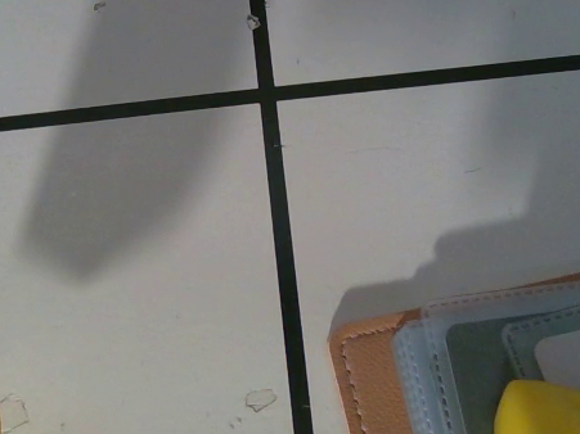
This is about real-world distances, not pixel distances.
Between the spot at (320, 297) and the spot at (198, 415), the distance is 4cm.
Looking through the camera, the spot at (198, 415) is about 10cm away.
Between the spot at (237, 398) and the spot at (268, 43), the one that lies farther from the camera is the spot at (268, 43).
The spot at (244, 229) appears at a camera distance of 12cm.
